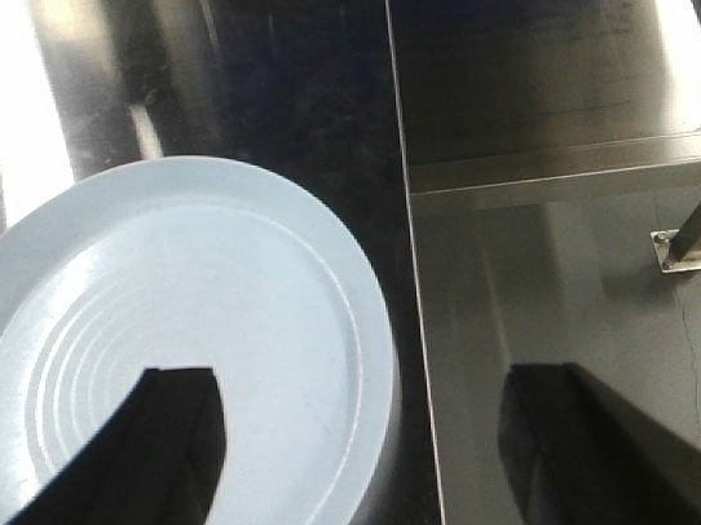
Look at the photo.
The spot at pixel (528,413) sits 10.0 cm from the camera.
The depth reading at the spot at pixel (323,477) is 23.2 cm.
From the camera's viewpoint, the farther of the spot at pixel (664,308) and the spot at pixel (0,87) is the spot at pixel (664,308).
